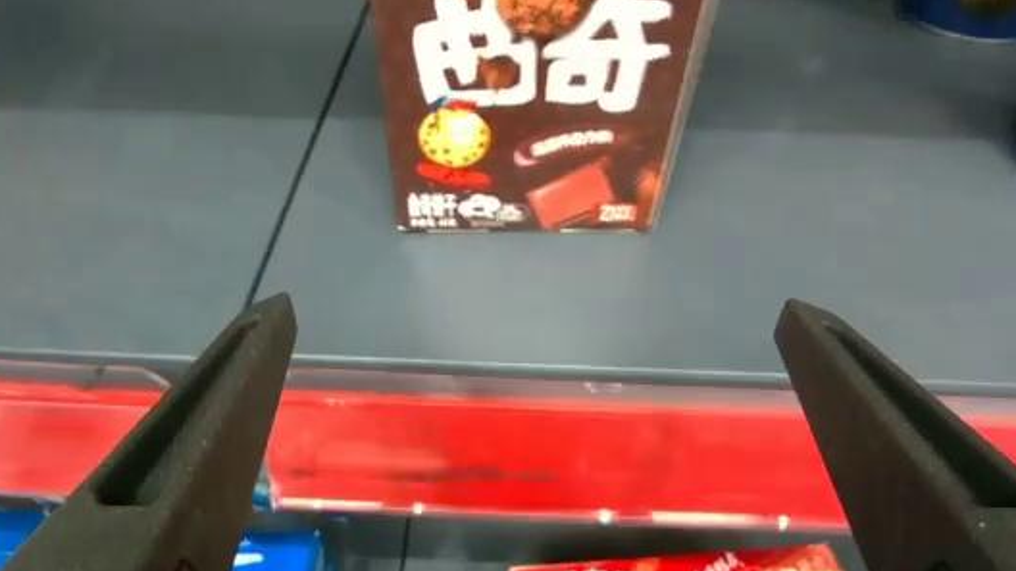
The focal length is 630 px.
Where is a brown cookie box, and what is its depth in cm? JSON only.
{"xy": [537, 106], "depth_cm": 18.5}
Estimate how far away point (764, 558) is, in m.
0.447
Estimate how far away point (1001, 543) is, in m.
0.071
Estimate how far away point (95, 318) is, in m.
0.200
